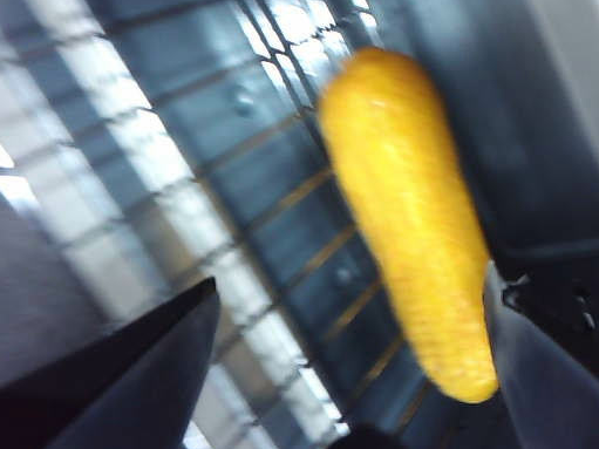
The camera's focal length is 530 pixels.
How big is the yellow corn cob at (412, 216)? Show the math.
Physical size ≈ 14.0 cm
Edges: (361, 50), (469, 401)
Size in pixels = √((469 - 361)² + (401 - 50)²) = 367 px
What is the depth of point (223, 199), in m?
0.226
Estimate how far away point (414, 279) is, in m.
0.197
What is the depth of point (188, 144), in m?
0.219
